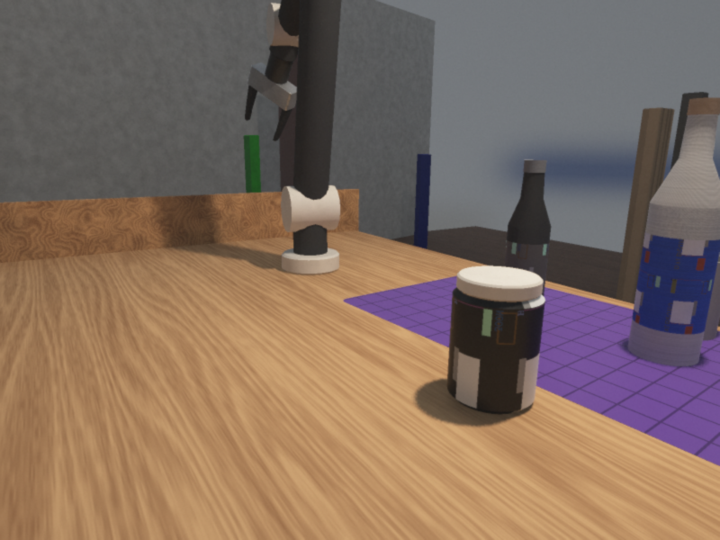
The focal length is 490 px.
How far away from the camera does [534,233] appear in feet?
2.248

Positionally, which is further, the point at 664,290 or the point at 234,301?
the point at 234,301

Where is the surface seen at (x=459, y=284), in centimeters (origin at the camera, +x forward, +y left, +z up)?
(46.5, -9.5, -1.4)

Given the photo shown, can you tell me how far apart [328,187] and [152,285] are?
1.252ft

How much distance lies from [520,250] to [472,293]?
28.3 cm

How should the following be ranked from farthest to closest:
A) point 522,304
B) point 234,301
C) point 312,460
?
point 234,301 > point 522,304 > point 312,460

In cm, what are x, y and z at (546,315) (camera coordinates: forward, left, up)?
(74.5, -28.5, -6.9)

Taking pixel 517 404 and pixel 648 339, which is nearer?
pixel 517 404

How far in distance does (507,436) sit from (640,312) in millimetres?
284

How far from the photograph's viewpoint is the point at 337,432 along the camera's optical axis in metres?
0.431

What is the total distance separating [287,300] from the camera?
807mm

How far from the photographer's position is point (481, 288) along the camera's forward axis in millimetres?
440

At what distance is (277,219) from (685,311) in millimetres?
1024

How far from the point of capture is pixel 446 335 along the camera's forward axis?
66.0 cm

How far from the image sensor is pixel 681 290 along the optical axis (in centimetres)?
55.2

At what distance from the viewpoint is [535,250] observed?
69.1 cm

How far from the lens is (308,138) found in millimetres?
898
